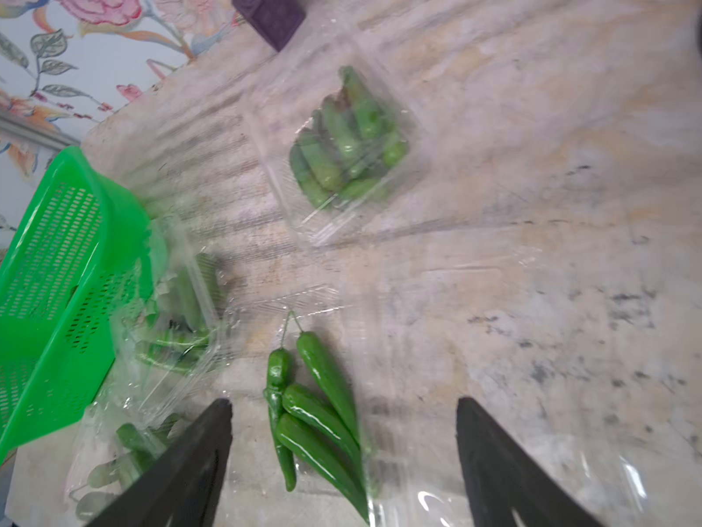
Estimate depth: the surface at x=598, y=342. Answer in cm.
Maybe 19.0 cm.
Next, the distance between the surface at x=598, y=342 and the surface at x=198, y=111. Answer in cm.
Straight line: 54.6 cm.
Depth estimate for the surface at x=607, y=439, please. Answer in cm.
That's 18.1 cm.
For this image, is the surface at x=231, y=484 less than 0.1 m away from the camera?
no
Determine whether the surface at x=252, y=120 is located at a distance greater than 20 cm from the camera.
yes
